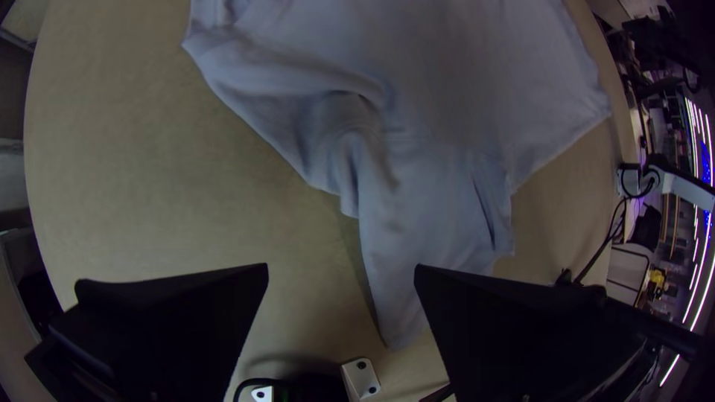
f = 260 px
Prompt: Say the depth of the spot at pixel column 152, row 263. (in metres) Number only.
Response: 0.155

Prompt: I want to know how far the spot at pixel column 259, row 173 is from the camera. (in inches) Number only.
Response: 6.6

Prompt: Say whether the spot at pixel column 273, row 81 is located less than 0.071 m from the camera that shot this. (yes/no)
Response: No.

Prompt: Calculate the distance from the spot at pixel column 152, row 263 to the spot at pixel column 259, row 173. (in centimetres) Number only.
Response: 11.3

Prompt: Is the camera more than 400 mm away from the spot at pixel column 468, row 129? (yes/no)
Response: No.

